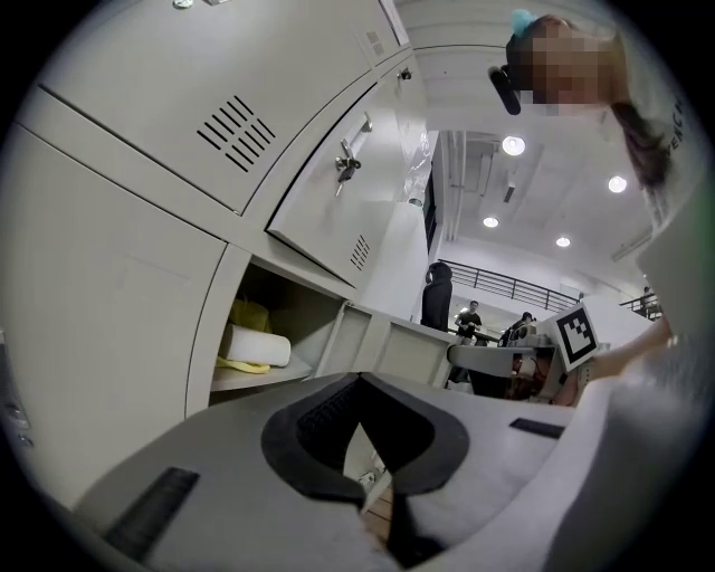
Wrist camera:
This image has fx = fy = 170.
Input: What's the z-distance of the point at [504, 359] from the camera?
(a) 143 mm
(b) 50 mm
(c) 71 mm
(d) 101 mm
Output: a
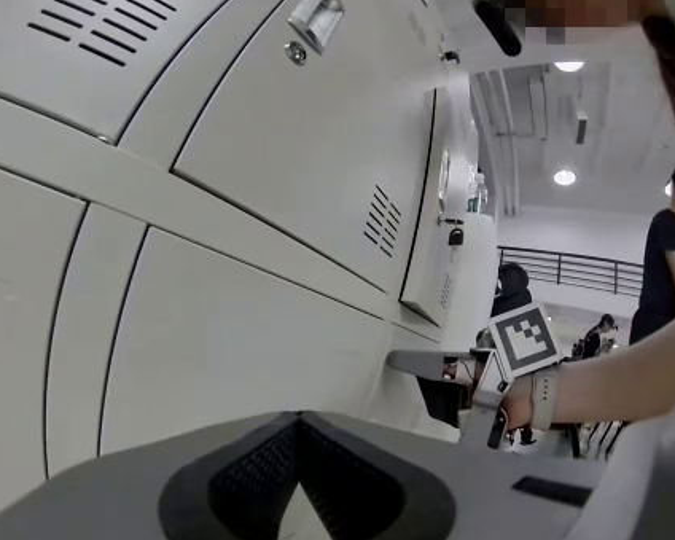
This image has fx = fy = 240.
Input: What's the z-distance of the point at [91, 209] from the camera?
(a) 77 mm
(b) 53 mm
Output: a
